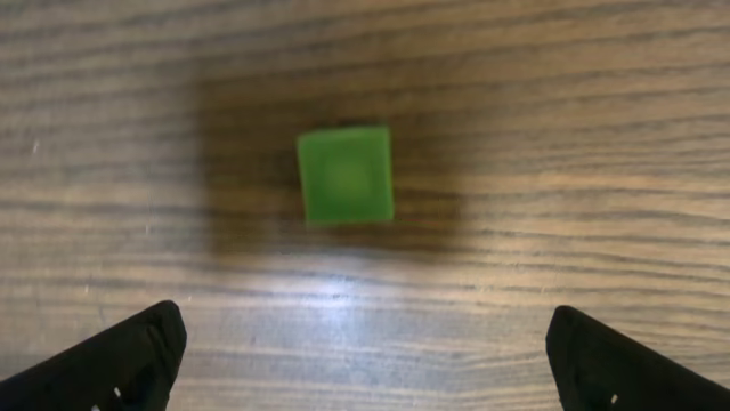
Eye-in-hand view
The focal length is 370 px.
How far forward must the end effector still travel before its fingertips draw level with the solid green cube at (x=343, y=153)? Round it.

3 centimeters.

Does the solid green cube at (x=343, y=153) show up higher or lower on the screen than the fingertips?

Higher.

